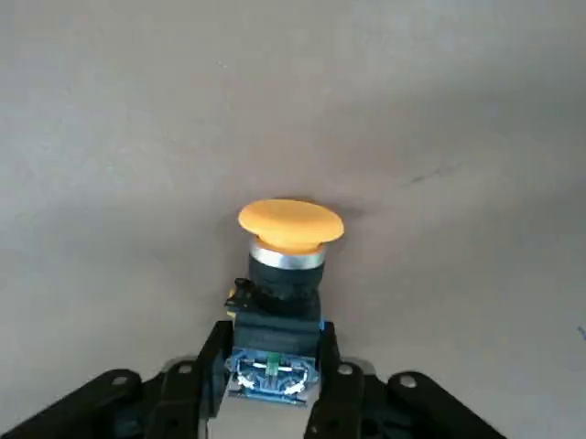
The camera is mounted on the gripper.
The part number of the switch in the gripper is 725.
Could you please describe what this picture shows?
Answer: A black two-fingered gripper is holding a push-button switch with a yellow-orange mushroom-shaped top and a blue base above a plain grey surface.
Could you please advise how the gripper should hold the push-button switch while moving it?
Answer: Gently, by its base
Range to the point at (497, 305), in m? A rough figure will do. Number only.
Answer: 0.16
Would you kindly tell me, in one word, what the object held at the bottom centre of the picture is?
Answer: Button
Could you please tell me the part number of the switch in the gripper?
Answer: The part number of the switch is 725.
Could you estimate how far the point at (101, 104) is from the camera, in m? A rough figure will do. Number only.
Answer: 0.14
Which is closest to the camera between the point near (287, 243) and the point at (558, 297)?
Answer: point near (287, 243)
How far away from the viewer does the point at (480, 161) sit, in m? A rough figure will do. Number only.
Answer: 0.14
